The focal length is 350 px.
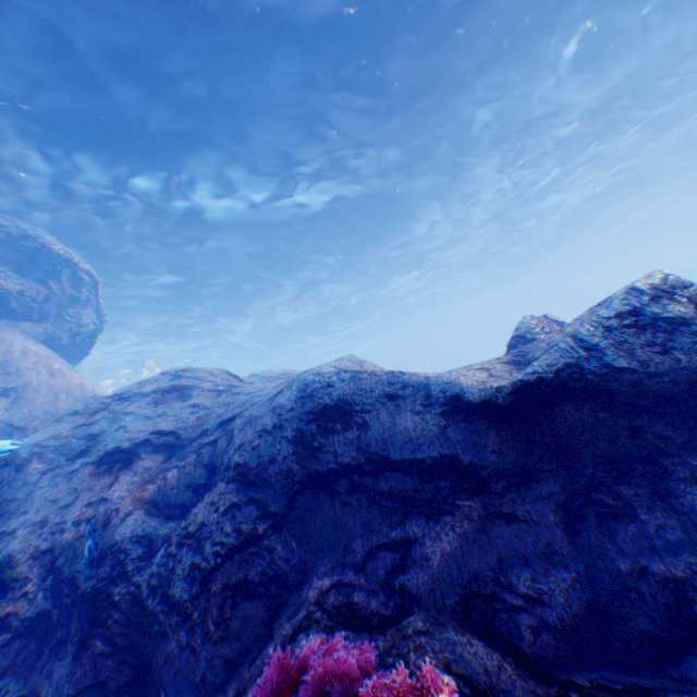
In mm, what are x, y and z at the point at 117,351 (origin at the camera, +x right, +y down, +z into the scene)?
(-18314, 215, 27578)

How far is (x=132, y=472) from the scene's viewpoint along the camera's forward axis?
5.12 m

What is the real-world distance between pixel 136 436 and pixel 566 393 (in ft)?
20.4

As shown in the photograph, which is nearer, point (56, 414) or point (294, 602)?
point (294, 602)

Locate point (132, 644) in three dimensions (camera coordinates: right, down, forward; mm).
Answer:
(-2073, 2835, 3342)

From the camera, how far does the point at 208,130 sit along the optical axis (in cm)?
1070

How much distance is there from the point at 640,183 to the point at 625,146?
27.4ft

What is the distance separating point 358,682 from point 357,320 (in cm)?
3998

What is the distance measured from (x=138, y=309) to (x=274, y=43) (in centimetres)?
1763

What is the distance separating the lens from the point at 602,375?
3.14 m

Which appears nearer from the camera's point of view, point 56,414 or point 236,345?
point 56,414

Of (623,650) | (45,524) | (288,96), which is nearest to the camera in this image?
(623,650)

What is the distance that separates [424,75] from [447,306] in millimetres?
39627

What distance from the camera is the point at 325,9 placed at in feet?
27.6

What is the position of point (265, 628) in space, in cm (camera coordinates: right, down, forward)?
(-78, 262, 325)

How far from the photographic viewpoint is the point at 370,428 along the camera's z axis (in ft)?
13.4

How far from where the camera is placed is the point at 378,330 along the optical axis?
169 feet

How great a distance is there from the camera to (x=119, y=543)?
3.93m

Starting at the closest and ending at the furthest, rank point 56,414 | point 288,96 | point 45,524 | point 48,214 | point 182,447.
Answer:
1. point 45,524
2. point 182,447
3. point 56,414
4. point 288,96
5. point 48,214

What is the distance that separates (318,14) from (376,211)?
1010 cm

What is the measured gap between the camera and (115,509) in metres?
4.44

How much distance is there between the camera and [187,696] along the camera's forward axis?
9.79 feet

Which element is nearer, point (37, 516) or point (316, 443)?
point (316, 443)
